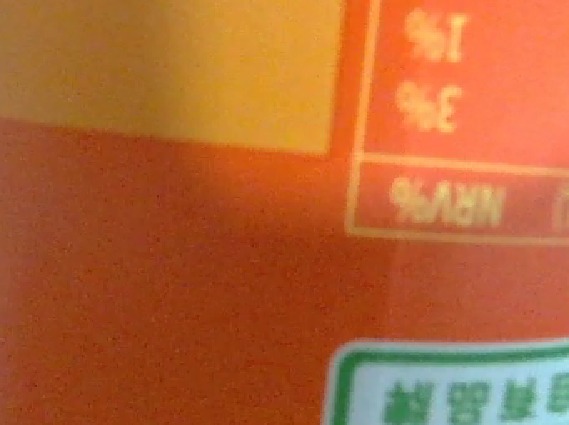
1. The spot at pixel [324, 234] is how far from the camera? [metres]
It's 0.049m away.
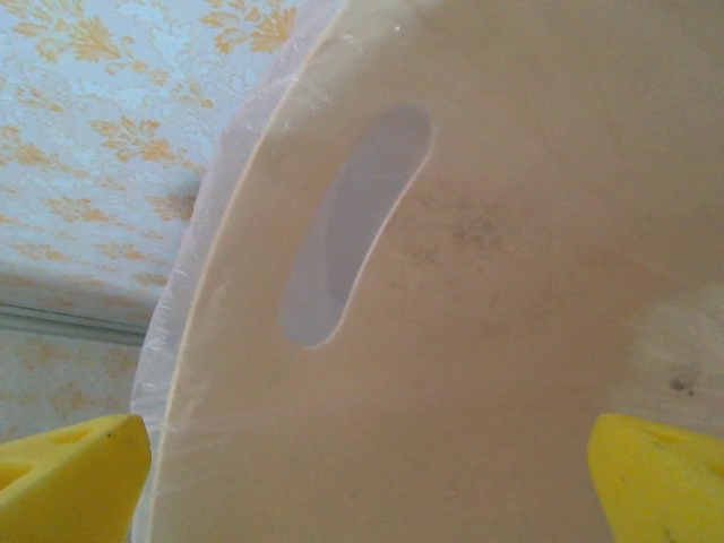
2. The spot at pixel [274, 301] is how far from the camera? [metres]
It's 0.131m away.
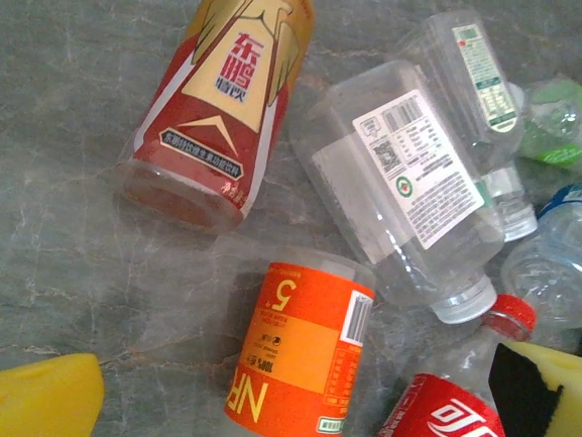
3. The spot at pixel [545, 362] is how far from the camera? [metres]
It's 0.076m away.
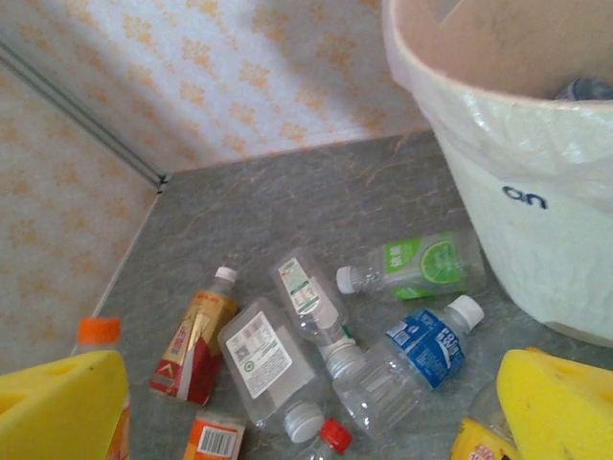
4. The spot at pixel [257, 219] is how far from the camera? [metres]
It's 0.639m away.
